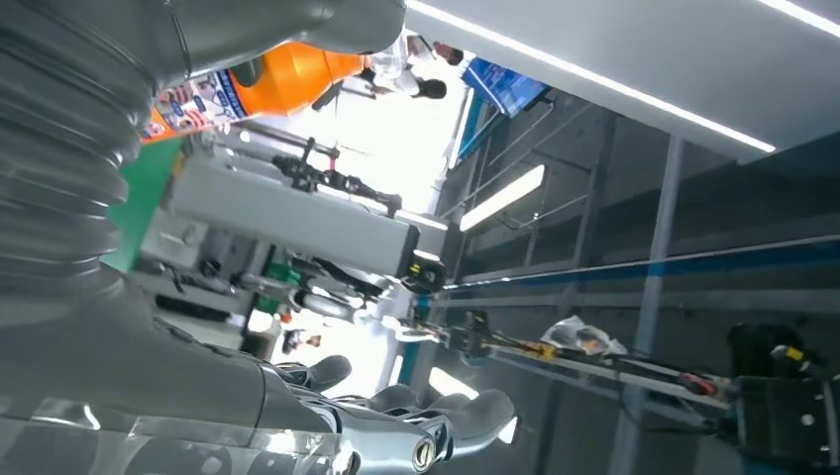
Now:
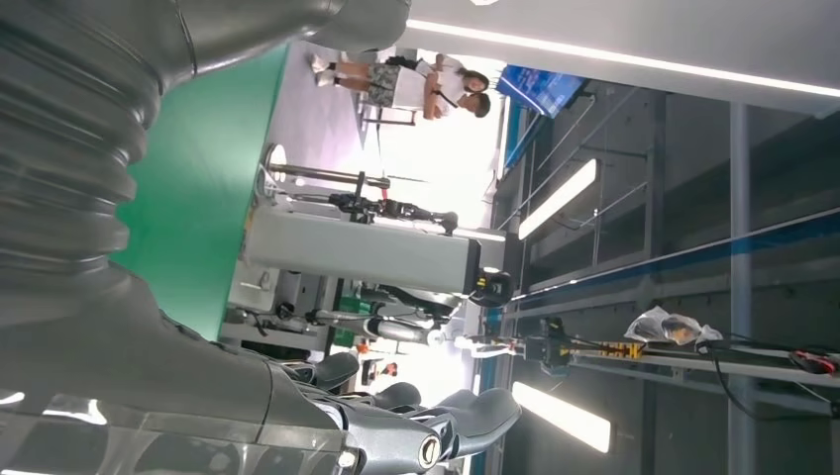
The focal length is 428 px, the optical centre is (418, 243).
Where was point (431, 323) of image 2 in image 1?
[360, 301]
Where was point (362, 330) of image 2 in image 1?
[287, 300]
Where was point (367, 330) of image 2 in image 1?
[293, 300]
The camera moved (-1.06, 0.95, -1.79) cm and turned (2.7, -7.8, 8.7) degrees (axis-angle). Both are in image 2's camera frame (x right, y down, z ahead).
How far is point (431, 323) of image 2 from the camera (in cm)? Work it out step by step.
Match in image 1: (360, 301)
Lens distortion: small
Corrected for the turn = (360, 301) rotated by (-2.7, 7.8, -8.7) degrees = (429, 325)
Shift in x = 429 - 431 = -2 px, too small to triangulate
Estimated depth ≈ 184.8 cm
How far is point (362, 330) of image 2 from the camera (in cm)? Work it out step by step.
Match in image 1: (287, 300)
Lens distortion: small
Corrected for the turn = (287, 300) rotated by (-2.7, 7.8, -8.7) degrees = (359, 333)
Shift in x = 359 - 362 = -3 px, too small to triangulate
Estimated depth ≈ 181.8 cm
